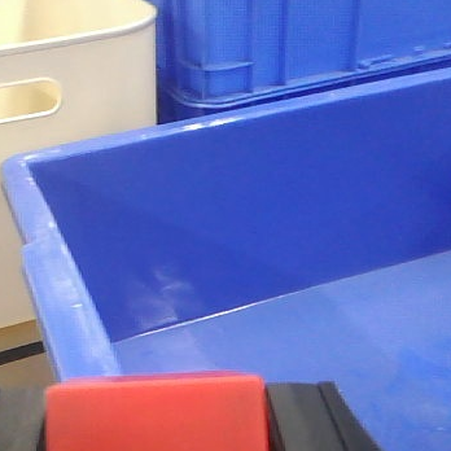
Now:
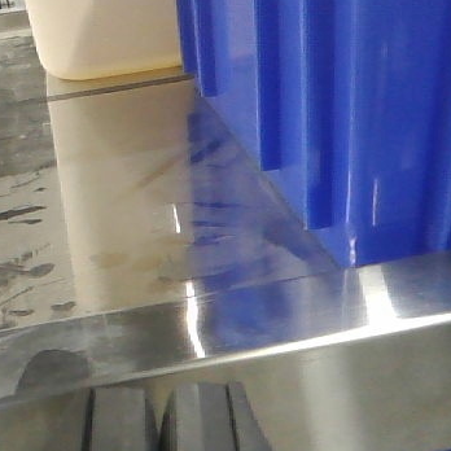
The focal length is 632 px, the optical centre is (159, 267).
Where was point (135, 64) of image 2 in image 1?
[7, 324]
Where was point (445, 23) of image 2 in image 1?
out of view
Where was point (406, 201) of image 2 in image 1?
out of view
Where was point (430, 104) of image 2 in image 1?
out of view
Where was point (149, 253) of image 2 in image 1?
out of view
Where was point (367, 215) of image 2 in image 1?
out of view
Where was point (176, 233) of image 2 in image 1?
out of view
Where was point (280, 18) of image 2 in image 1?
out of view
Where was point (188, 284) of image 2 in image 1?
out of view
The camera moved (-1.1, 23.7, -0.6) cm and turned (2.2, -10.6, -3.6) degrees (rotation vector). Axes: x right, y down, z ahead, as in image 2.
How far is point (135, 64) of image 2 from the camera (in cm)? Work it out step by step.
In image 1: (7, 324)
Lens distortion: small
Corrected for the turn = (7, 324) rotated by (-2.2, 10.6, 3.6) degrees = (122, 341)
Parallax in y = 341 - 64 = 277 px
Pixels from centre = 341 - 267 = 74 px
Depth = (focal length * move down - pixels from centre * move ahead) / parallax = (632 * 23.7 - 74 * (-0.6)) / 277 = (14978.4 - (-44.4)) / 277 = 15022.8 / 277 = 54.2 cm
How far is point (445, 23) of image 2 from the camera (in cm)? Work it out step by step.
In image 1: out of view, so can't triangulate
Estimated depth ~ 18.9 cm
